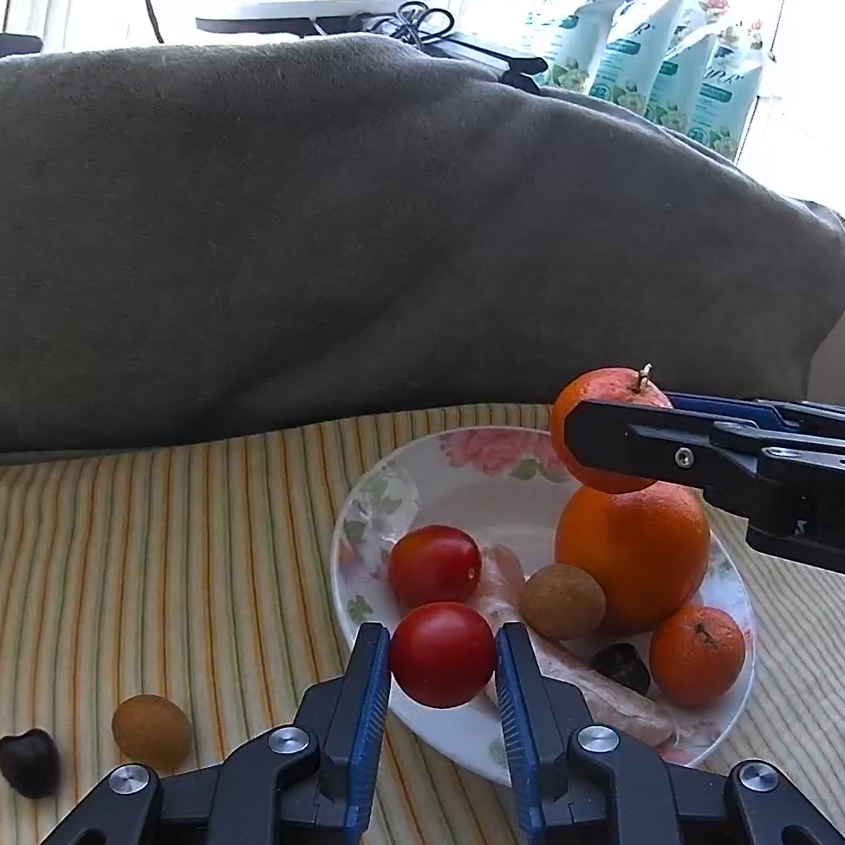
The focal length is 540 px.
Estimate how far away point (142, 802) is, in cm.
6.0
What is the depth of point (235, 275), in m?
0.195
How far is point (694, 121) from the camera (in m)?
0.395
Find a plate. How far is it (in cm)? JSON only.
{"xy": [494, 483], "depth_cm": 25.2}
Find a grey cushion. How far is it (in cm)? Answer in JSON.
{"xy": [147, 243], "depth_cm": 16.9}
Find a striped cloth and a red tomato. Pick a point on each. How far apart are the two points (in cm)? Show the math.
Striped cloth: pixel (200, 615), depth: about 18.7 cm
Red tomato: pixel (441, 643), depth: about 11.3 cm
Difference across the image: about 9.4 cm
Depth difference = 18.7 - 11.3 = 7.4 cm
Distance = sqrt(difference across the image^2 + depth difference^2) = sqrt(9.4^2 + 7.4^2) = 12.0 cm
